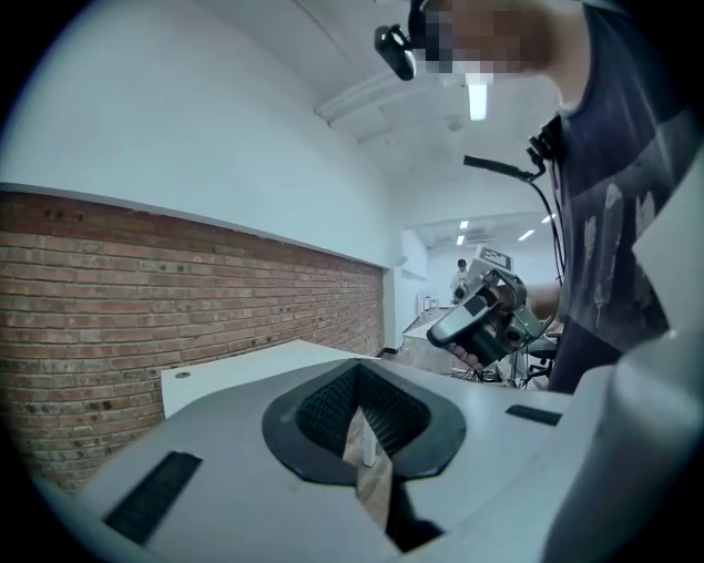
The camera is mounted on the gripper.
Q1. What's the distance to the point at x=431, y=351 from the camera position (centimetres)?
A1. 226.2 centimetres

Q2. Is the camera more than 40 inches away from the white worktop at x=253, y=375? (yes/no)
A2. no

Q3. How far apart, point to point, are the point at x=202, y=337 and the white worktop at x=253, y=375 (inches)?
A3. 13.5 inches

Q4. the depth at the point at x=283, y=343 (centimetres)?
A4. 100.7 centimetres

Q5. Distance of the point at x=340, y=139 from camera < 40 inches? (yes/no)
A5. no

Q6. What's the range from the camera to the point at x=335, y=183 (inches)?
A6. 51.9 inches

